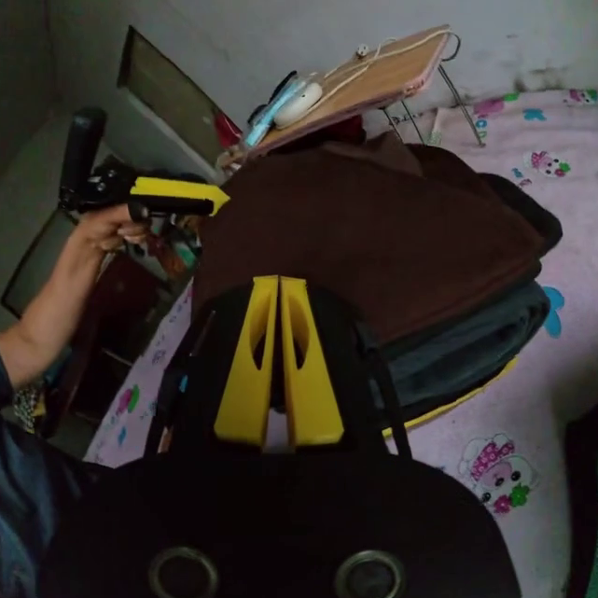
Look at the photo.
The spot at (x=141, y=104) — depth?
(1) 27.1 cm (2) 87.2 cm (3) 156.3 cm (4) 48.6 cm
3
Tell me the distance between the spot at (x=235, y=100) and the spot at (x=513, y=308).
(1) 95.4 cm (2) 157.8 cm
2
How much distance separates the camera from the spot at (x=513, y=308)?
(1) 2.0 cm (2) 7.9 cm (3) 15.6 cm (4) 4.0 cm
3
